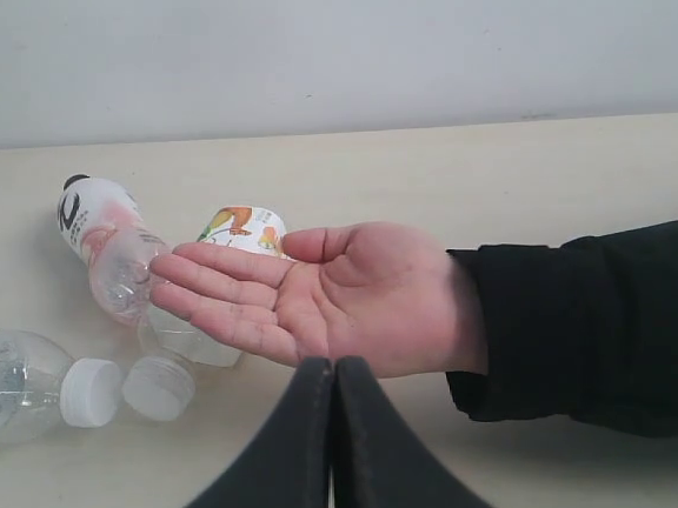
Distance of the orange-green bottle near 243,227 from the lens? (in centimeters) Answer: It's roughly 42.8 cm from the lens.
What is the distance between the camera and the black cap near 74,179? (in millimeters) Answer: I'd say 537 mm.
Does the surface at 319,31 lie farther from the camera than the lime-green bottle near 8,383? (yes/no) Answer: yes
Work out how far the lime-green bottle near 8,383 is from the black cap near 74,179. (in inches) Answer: ~9.4 in
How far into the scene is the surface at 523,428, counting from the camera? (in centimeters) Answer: Depth: 34.9 cm.
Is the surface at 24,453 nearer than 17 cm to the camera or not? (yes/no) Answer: no
